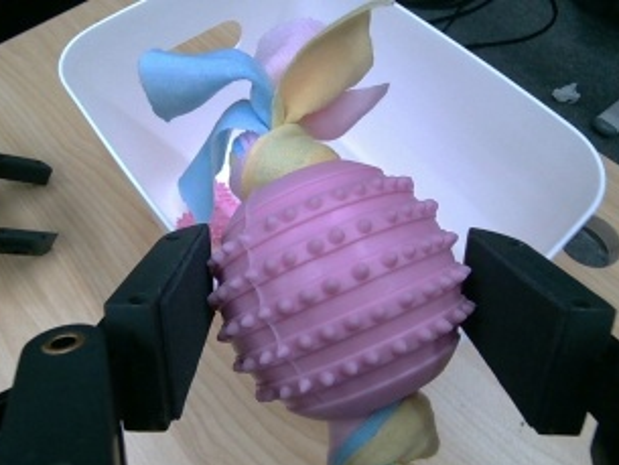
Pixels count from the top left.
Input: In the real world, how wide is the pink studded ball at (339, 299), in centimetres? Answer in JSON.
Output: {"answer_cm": 4.9}
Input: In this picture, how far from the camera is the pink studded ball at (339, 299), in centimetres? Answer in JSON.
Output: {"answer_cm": 7.9}
